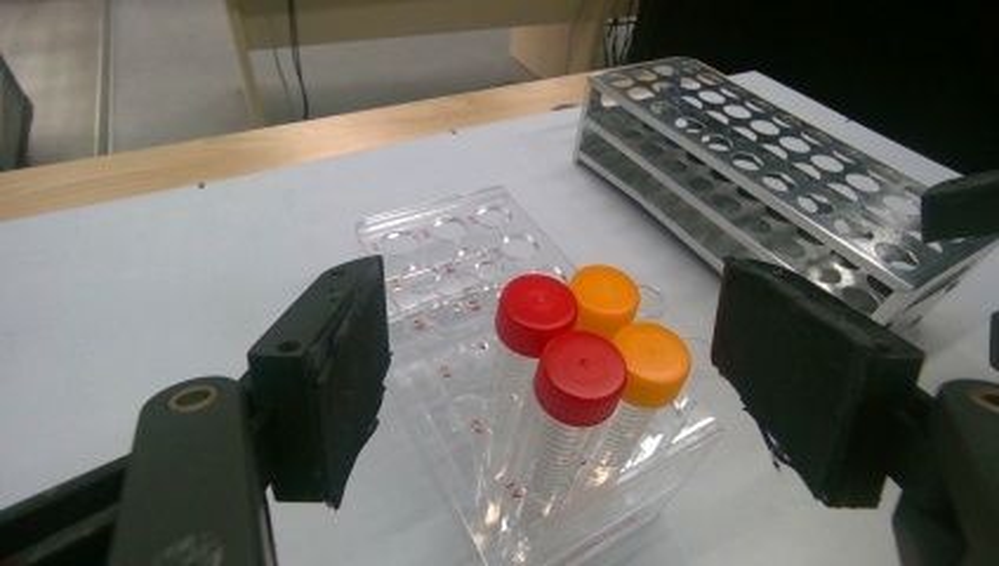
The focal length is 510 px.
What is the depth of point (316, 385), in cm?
6.8
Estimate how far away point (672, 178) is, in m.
0.338
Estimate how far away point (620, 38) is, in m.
1.885
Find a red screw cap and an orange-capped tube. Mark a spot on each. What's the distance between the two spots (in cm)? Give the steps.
Red screw cap: pixel (580, 378), depth ≈ 11.6 cm
Orange-capped tube: pixel (604, 288), depth ≈ 14.4 cm
Offset across the image ≈ 2.3 cm
Depth offset = 14.4 - 11.6 = 2.8 cm
Straight-line distance = sqrt(offset across the image^2 + depth offset^2) = sqrt(2.3^2 + 2.8^2) = 3.6 cm
